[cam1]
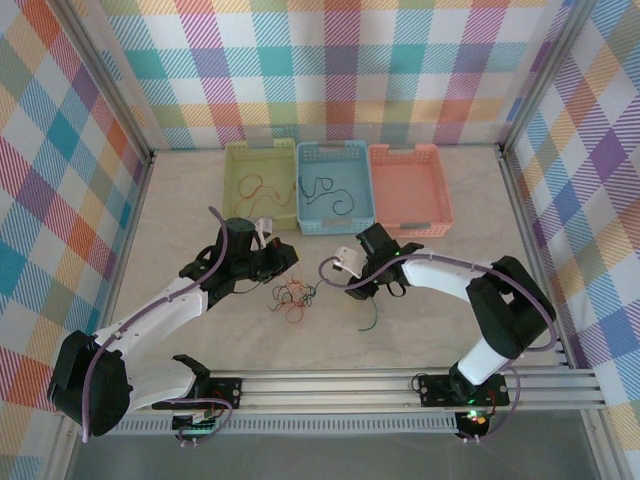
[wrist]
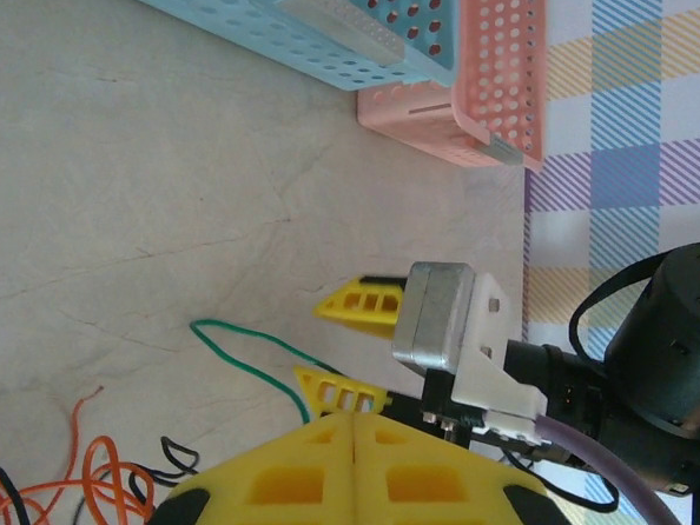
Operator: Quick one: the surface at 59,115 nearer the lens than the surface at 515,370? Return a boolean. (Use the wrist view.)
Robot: True
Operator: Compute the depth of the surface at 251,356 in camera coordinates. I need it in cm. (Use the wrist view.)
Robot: About 27.1 centimeters
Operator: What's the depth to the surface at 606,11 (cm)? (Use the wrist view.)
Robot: About 68.0 centimeters
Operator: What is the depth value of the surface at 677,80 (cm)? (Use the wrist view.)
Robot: About 62.8 centimeters
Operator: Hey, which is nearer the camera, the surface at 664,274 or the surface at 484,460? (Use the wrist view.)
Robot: The surface at 484,460
